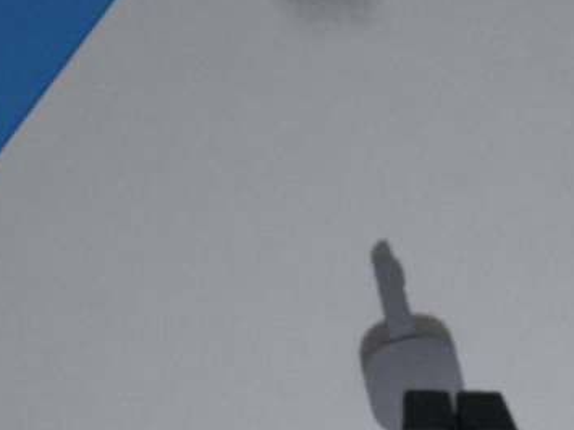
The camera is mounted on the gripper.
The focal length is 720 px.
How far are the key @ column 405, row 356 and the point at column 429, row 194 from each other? 46 mm
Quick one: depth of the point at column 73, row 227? 216 mm
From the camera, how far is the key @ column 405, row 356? 199 mm
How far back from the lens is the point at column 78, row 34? 214 mm
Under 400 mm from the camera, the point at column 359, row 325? yes
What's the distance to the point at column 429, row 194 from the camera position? 199 mm
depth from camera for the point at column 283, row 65 204 mm
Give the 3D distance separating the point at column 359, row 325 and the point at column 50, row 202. 94 mm
